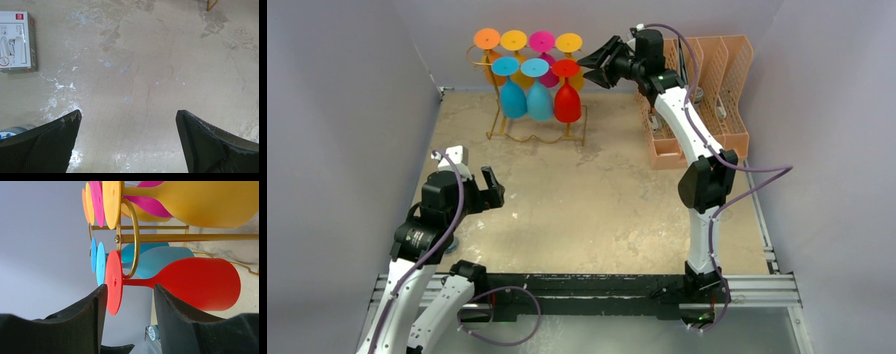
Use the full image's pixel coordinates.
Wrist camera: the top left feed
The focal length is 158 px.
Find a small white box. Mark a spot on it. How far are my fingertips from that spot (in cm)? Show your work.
Where the fingertips would meet: pixel (131, 113), depth ≈ 14.8 cm
Small white box: pixel (15, 41), depth ≈ 28.7 cm
Forward = object depth − fingertip depth = 28.7 − 14.8 = 13.9 cm
Right of the fingertips ≈ -22.1 cm
Down from the fingertips ≈ -10.9 cm
Distance = √(forward² + right² + down²) = √(13.9² + (-22.1)² + (-10.9)²) = 28.3 cm
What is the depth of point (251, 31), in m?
0.477
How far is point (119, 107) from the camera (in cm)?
35.5
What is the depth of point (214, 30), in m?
0.443
